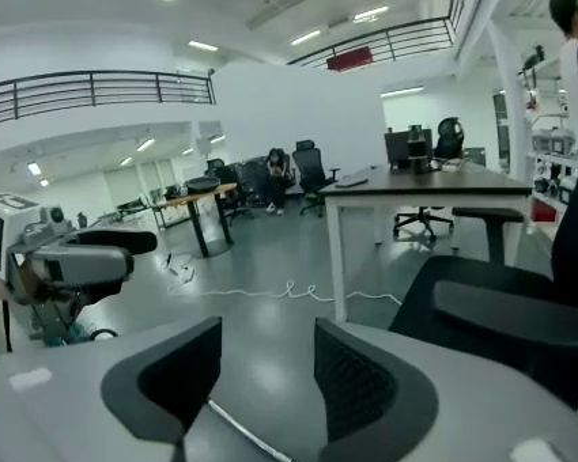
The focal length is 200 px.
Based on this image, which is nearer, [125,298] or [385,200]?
[385,200]

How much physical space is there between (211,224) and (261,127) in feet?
7.632

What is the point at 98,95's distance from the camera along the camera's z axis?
2.470 metres

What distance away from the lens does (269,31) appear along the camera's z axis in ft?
16.698

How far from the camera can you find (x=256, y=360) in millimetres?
898

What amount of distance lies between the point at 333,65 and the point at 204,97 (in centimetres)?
330.5

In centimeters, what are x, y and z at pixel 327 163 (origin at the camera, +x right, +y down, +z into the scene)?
(71.7, -123.7, 368.9)

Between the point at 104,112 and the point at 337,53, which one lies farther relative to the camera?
the point at 337,53

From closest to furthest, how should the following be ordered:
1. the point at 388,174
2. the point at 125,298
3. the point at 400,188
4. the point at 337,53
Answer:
the point at 400,188 → the point at 388,174 → the point at 125,298 → the point at 337,53

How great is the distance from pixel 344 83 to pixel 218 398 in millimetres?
4156

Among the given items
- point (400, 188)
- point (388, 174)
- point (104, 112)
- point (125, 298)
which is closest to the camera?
point (400, 188)

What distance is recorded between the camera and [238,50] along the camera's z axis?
5.141 m

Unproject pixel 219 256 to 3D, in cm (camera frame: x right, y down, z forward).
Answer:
(-74.7, 27.7, 213.9)

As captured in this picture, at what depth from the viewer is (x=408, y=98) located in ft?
13.054

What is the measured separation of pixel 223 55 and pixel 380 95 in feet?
18.338

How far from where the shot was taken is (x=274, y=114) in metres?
3.797

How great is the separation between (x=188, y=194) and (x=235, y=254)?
80.7 centimetres

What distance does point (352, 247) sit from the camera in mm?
1881

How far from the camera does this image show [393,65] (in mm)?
3407

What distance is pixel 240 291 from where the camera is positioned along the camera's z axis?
4.829 feet

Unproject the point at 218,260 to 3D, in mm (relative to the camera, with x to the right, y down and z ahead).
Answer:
(-729, 309, 2044)

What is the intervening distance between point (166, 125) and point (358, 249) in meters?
4.718

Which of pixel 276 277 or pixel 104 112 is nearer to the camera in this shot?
pixel 276 277
